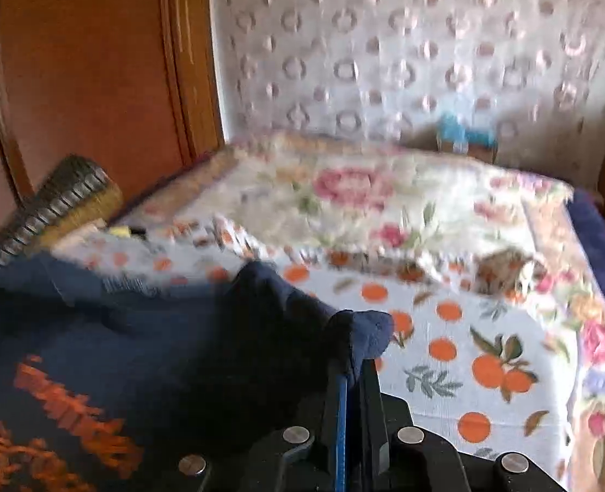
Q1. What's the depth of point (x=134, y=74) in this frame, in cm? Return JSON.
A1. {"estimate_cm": 90.5}

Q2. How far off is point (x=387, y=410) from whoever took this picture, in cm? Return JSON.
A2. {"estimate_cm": 8.5}

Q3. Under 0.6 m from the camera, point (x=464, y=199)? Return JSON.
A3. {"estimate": false}

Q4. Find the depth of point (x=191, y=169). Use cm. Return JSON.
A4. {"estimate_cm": 112.9}

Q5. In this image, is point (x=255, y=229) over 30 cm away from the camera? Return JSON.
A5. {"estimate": true}

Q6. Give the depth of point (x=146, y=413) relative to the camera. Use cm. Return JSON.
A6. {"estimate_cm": 15.3}

